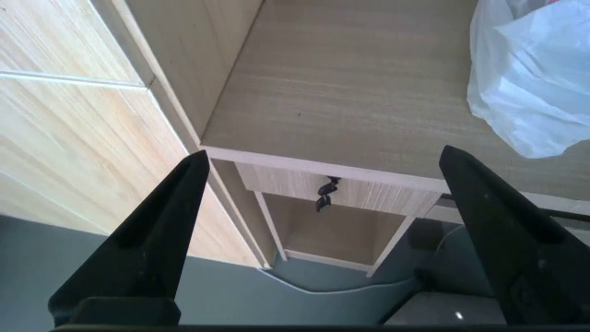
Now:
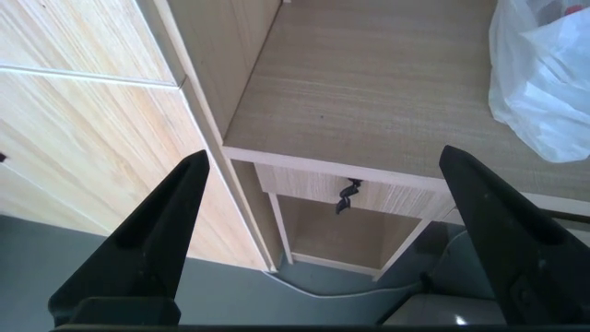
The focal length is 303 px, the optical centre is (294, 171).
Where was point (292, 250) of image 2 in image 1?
[285, 247]
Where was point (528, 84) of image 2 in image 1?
[502, 79]
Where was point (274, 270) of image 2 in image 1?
[267, 267]
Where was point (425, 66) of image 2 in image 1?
[406, 62]
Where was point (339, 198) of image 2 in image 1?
[319, 196]
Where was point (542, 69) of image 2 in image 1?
[515, 64]
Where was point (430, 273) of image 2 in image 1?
[424, 269]
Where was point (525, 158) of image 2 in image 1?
[502, 153]
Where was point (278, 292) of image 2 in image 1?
[273, 289]
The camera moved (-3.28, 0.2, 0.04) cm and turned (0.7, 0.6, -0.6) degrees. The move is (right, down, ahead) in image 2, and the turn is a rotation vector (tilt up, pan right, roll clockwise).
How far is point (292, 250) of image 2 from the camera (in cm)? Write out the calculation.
In image 1: (285, 247)
Lens distortion: small
Corrected for the turn = (285, 247) rotated by (-0.7, -0.6, 0.6) degrees = (281, 251)
Disparity in x = 281 - 292 = -11 px
Pixels from centre = 281 - 294 = -13 px
Depth = (focal length * move right - pixels from centre * move ahead) / disparity = (303 * (-3.28) - (-13) * 0.04) / (-11) = (-993.84 - (-0.52)) / (-11) = -993.32 / (-11) = 90.3 cm
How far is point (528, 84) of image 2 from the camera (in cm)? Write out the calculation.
In image 1: (502, 79)
Lens distortion: small
Corrected for the turn = (502, 79) rotated by (-0.7, -0.6, 0.6) degrees = (498, 86)
Disparity in x = 498 - 528 = -30 px
Pixels from centre = 498 - 294 = 204 px
Depth = (focal length * move right - pixels from centre * move ahead) / disparity = (303 * (-3.28) - 204 * 0.04) / (-30) = (-993.84 - 8.16) / (-30) = -1002 / (-30) = 33.4 cm
